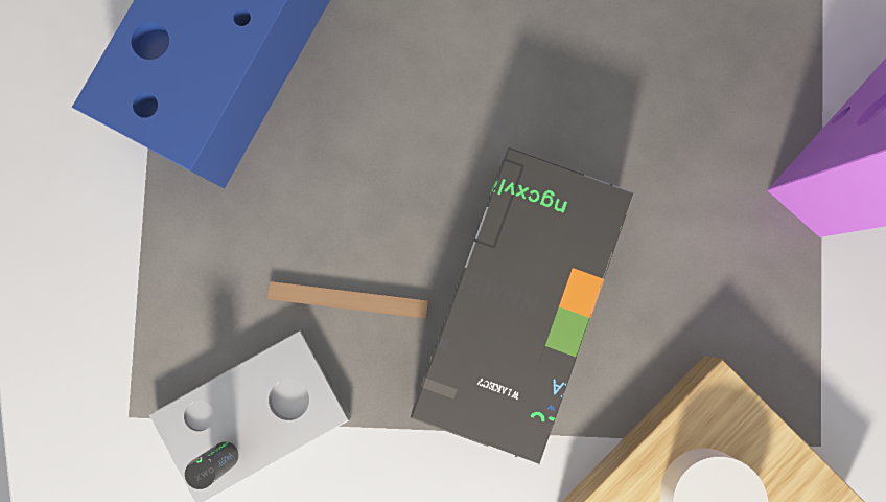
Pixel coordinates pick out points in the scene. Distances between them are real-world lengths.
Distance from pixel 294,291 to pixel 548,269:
13 cm
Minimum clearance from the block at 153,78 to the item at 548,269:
12 cm
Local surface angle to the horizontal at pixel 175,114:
0 degrees
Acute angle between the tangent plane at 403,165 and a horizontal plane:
0 degrees
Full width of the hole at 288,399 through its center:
2 cm
